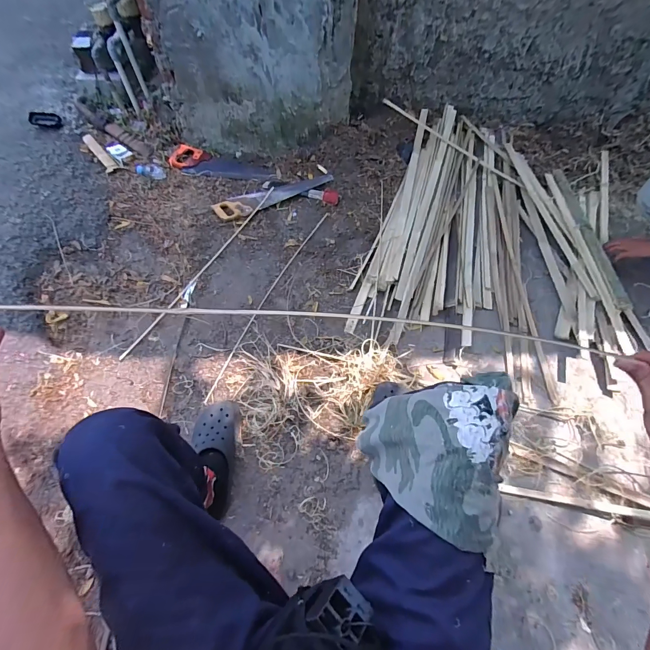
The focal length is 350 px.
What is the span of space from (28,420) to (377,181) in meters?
1.490

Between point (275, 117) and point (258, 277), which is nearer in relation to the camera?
point (258, 277)

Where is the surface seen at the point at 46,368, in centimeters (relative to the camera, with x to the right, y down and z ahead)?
(-81.9, 12.7, 103.3)

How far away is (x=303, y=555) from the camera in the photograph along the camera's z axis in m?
0.830

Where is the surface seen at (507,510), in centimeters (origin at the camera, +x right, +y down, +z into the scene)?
(45.2, 46.1, 87.0)

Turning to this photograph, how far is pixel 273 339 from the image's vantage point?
112.8 centimetres

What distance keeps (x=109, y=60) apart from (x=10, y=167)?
1.968ft

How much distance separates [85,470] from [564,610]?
99.7 centimetres

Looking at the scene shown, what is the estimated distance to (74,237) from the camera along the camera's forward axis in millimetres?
1286

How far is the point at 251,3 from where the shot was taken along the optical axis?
3.994 ft

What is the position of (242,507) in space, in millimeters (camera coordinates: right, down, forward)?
(-209, 461, 887)

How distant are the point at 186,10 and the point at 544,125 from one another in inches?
71.03

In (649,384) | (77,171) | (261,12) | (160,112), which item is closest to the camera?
(649,384)

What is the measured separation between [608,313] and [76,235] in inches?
73.52

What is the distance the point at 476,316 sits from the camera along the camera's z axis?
3.973 ft

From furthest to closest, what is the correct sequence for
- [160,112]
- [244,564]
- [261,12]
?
[160,112] > [261,12] > [244,564]

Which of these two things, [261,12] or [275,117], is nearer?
[261,12]

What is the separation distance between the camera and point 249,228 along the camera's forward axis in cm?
141.8

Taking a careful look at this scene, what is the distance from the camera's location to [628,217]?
5.087 feet

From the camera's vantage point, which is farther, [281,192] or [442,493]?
[281,192]

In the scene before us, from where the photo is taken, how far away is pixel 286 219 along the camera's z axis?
4.797 feet

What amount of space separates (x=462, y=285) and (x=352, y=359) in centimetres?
50.4

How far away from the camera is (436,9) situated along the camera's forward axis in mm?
1477
